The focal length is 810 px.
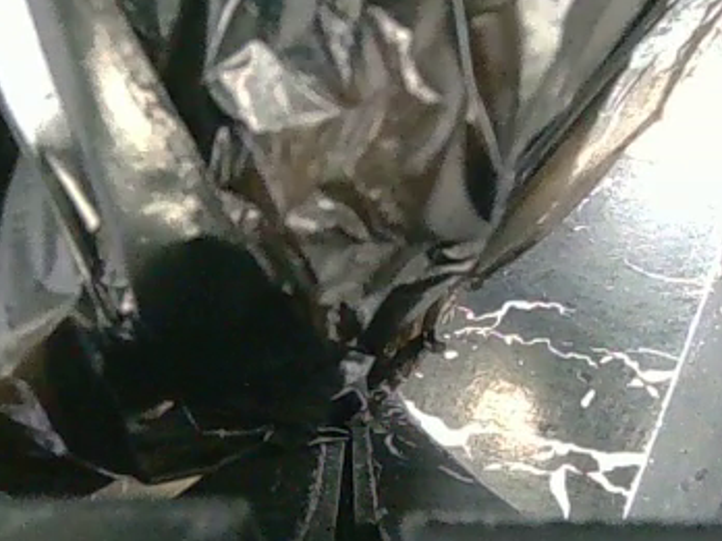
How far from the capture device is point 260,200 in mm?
98

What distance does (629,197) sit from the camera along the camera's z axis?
0.300 m

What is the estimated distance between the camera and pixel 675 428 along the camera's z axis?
0.990ft

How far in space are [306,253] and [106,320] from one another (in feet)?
0.085

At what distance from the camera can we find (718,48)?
11.35 inches

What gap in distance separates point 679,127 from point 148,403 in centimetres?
24.7

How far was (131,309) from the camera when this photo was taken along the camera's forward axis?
0.326ft

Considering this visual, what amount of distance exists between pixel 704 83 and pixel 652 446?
0.135 metres

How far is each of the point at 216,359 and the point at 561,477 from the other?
0.238 meters

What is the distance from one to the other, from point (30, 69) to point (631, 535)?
0.266 ft

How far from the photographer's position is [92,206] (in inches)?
3.71

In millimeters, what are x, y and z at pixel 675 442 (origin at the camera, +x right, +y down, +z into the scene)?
(118, 64, 302)

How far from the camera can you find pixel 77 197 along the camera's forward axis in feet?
0.308

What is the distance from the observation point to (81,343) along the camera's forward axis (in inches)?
3.96

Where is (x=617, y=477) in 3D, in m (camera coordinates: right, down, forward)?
(0.097, 0.079, 0.307)

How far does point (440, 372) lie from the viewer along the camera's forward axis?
321mm

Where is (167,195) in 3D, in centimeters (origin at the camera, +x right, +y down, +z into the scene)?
(-2.3, -0.9, 9.5)
